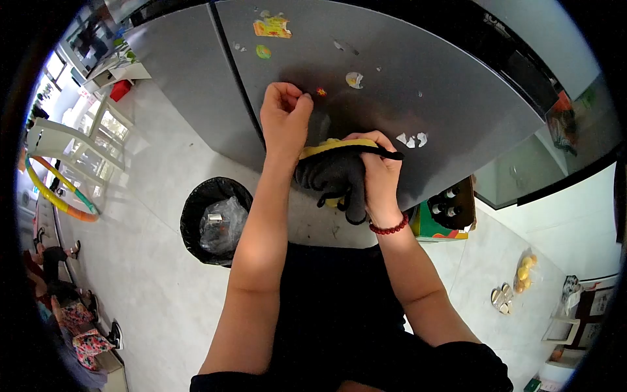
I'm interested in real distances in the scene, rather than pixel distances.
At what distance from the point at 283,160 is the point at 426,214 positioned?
518mm

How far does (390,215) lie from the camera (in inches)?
10.96

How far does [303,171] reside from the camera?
0.325 m

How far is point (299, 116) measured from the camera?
241 millimetres

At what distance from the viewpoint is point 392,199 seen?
27.3 centimetres

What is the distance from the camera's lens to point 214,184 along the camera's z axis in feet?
1.844

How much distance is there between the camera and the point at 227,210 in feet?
1.918

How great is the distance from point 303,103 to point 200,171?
891mm

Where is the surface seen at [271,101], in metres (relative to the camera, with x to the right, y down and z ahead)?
(-0.068, -0.125, 0.238)

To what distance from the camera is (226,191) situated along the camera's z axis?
1.880ft

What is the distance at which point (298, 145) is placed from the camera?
0.824 feet

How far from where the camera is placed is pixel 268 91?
24.2cm

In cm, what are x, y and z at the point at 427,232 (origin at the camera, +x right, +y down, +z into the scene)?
(33.7, 11.5, 57.5)

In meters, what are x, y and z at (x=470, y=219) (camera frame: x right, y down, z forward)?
(0.519, 0.080, 0.563)
